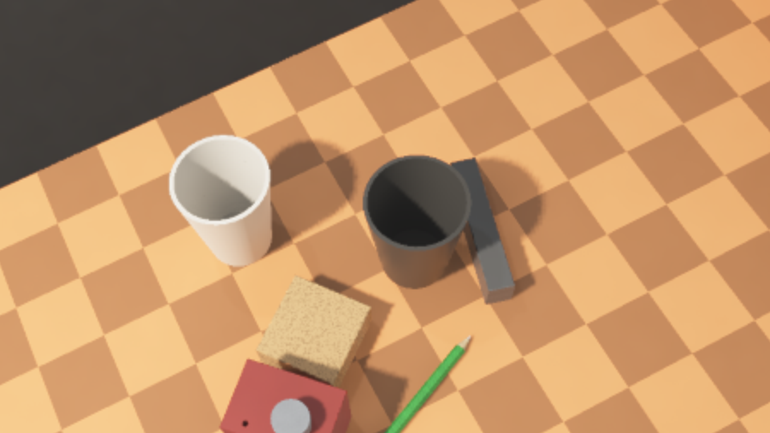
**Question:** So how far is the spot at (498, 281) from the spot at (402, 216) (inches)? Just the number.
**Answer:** 4

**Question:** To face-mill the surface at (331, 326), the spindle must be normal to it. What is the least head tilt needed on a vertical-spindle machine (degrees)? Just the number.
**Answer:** 0

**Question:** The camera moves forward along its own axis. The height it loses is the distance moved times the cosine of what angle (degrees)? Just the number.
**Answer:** 26

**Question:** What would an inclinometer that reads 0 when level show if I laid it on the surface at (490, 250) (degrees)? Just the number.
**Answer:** 0

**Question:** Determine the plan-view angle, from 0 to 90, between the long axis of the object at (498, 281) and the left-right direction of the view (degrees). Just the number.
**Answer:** 77

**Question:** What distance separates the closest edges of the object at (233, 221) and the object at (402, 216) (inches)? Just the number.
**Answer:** 3

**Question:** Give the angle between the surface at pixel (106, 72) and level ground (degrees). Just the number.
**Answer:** 90

